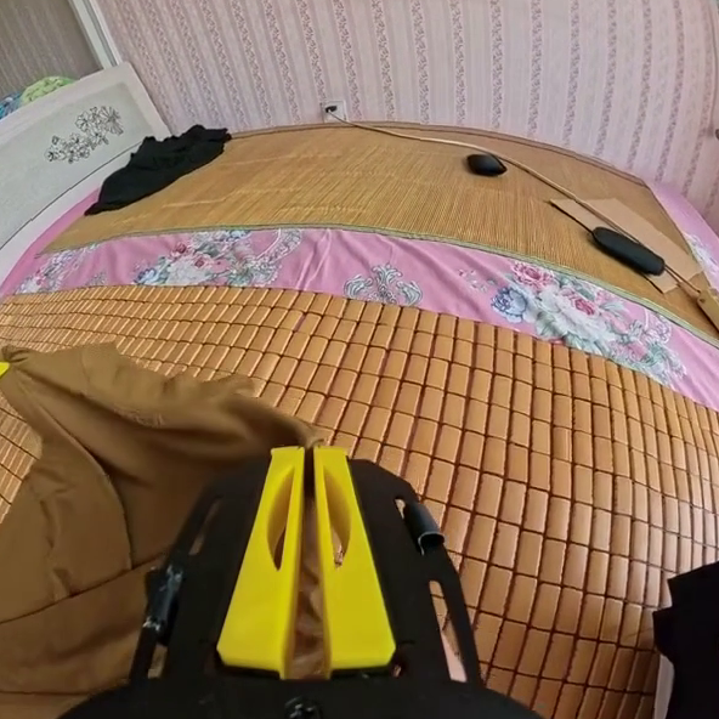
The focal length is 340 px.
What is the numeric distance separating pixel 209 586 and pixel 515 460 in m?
0.279

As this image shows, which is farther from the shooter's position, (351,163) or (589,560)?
(351,163)

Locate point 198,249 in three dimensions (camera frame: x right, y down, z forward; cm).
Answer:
(-27.3, -20.7, 55.8)

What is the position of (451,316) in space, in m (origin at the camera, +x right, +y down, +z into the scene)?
(0.105, -0.052, 0.393)

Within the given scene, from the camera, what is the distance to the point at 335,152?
0.829 m

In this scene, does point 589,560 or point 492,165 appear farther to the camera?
point 492,165

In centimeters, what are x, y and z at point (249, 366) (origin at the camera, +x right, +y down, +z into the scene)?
(-11.8, 0.4, 35.7)

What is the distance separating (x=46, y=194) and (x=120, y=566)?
127.2cm

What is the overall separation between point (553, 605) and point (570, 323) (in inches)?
12.46

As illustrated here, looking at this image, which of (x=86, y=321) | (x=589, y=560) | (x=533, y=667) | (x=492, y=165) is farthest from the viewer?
(x=492, y=165)

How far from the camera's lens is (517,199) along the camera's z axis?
611mm

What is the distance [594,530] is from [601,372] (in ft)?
0.590

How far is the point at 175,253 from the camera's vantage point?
565mm

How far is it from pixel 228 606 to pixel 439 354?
1.069 feet

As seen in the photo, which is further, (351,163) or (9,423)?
(351,163)

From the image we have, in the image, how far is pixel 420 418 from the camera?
307 millimetres

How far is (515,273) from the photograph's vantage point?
0.450 meters

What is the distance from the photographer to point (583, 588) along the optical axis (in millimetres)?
199

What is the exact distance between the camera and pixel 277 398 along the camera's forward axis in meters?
0.327

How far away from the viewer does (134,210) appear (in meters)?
0.785

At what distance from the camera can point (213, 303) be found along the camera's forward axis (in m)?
0.442

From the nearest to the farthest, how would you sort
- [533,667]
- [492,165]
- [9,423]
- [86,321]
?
[533,667], [9,423], [86,321], [492,165]

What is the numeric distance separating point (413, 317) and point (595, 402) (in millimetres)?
216
